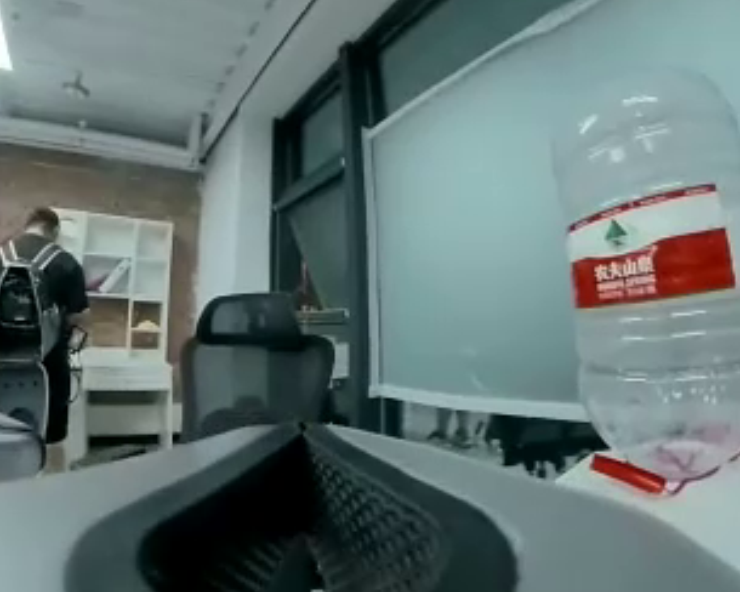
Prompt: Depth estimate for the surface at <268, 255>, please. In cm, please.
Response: roughly 230 centimeters

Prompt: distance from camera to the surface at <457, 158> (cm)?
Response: roughly 129 centimeters

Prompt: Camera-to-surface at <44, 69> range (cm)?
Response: roughly 163 centimeters

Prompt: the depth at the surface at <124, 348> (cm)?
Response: roughly 248 centimeters

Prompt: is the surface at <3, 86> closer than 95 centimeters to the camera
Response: no

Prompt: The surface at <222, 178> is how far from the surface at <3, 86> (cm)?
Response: roughly 194 centimeters

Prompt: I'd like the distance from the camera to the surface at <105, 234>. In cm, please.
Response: roughly 231 centimeters

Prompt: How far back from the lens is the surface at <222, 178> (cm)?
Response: roughly 250 centimeters

